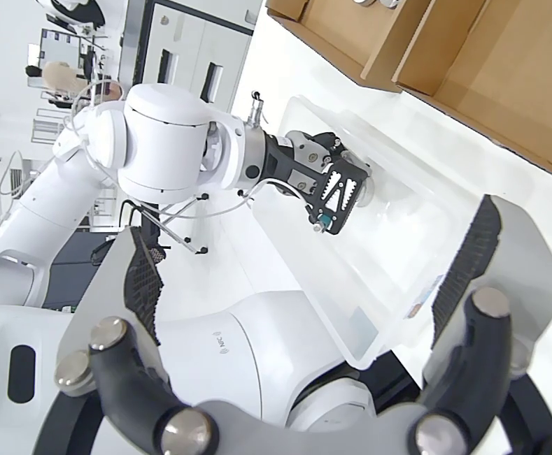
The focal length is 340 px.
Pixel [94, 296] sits 96 mm from the camera.
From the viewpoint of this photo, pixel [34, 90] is 5353 mm away.
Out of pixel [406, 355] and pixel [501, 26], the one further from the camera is pixel [406, 355].
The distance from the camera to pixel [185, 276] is 3906 mm.
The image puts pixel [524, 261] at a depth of 72 mm.
